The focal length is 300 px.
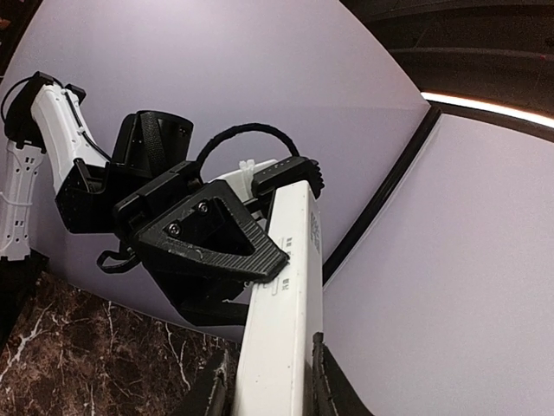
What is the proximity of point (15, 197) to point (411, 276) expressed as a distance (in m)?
0.83

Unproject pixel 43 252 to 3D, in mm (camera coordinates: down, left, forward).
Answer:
(110, 568, 594)

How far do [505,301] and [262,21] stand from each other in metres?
0.78

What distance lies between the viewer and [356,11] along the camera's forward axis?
9.814 feet

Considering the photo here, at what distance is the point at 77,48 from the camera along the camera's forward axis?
0.46 meters

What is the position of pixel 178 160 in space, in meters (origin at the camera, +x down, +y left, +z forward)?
(-0.041, 0.077, 0.244)

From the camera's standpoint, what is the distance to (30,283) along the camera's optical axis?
501 millimetres

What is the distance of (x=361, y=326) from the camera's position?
0.70 m

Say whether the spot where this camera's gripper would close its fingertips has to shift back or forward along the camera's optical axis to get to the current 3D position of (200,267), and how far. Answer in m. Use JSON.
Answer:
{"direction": "forward", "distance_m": 0.044}

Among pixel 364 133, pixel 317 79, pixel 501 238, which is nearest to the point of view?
pixel 501 238

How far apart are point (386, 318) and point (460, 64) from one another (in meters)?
2.53

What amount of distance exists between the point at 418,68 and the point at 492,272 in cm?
270.8

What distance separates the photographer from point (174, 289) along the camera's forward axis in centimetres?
17.5

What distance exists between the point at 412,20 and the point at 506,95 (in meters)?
1.44

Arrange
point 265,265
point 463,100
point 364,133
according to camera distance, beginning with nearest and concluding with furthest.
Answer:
point 265,265, point 364,133, point 463,100

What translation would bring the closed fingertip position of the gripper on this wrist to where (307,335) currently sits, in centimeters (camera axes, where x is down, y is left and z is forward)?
(-0.5, -1.4, 0.8)

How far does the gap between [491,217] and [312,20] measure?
0.61 meters

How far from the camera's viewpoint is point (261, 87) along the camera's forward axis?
62.7 centimetres

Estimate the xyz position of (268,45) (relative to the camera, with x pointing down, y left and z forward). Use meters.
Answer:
(-0.361, 0.000, 0.591)

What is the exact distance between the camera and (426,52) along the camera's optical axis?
236.3cm

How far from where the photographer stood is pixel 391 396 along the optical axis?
53.4cm

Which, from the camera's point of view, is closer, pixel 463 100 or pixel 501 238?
pixel 501 238

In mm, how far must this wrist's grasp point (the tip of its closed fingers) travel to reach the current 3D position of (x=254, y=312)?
24

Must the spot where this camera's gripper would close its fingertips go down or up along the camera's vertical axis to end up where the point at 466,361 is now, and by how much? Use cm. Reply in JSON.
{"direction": "down", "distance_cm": 25.4}

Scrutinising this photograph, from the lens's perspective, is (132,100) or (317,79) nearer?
(132,100)

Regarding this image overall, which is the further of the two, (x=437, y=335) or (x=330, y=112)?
(x=330, y=112)

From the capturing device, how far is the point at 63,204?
0.25 m
